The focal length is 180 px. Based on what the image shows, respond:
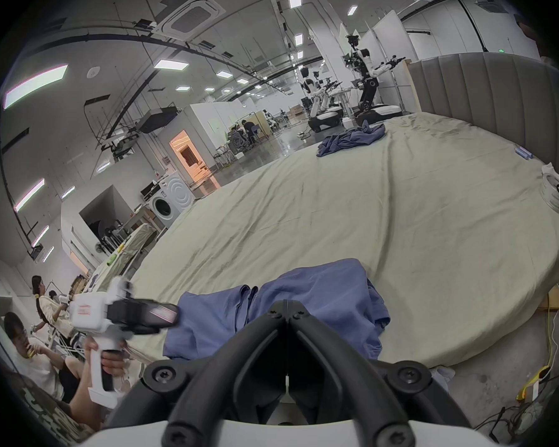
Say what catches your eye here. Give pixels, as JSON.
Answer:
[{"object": "soft blue shirt", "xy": [319, 287]}]

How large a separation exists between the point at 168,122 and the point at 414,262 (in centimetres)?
899.1

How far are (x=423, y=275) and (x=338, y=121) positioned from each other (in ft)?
13.894

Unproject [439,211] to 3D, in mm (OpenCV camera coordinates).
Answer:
(307, -25, 252)

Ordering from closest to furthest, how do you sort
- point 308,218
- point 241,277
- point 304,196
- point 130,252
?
point 241,277 < point 308,218 < point 304,196 < point 130,252

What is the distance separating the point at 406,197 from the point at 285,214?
316 millimetres

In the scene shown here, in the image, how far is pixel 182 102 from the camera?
5881 millimetres

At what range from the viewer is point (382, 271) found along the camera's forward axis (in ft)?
0.776

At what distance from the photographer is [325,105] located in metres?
3.486

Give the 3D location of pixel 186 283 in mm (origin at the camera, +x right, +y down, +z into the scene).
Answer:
(-273, 172, 459)

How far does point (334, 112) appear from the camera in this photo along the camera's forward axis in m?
3.421

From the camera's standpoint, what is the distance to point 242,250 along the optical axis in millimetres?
457

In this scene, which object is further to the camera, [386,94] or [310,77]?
[310,77]

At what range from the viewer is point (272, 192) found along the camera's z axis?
68.3cm

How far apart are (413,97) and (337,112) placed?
1881 millimetres

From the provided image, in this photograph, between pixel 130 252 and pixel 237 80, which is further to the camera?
pixel 237 80

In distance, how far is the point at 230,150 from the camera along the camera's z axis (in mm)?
6513

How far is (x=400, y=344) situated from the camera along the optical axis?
146 millimetres
